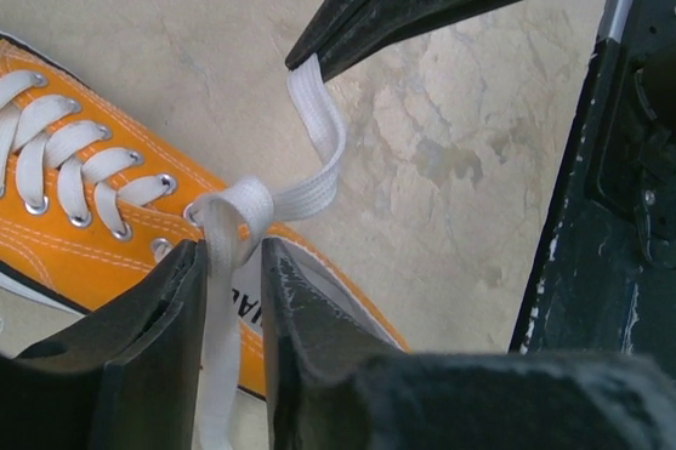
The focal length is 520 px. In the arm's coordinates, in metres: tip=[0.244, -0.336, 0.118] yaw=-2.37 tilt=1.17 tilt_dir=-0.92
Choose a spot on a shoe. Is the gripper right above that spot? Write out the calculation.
Shoe: at (11, 167)
Going straight down, the gripper lands at: (233, 252)
Gap right in the picture ~ -0.071 m
Gap up in the picture ~ 0.036 m
Picture right, in the arm's axes = (cos(yaw), sin(yaw)) = (cos(-2.37), sin(-2.37)) = (-0.717, -0.697)
Picture up, in the arm's axes = (-sin(yaw), cos(yaw)) = (0.697, -0.717)
Move = gap right * picture right + gap up * picture up = -0.071 * (-0.717, -0.697) + 0.036 * (0.697, -0.717) = (0.076, 0.024) m
Target = tip + move = (0.244, -0.336) + (0.076, 0.024) = (0.320, -0.312) m
Length of the move = sqrt(0.076**2 + 0.024**2) = 0.080 m
Lined up (within 0.02 m)? 0.080 >= 0.02, so no
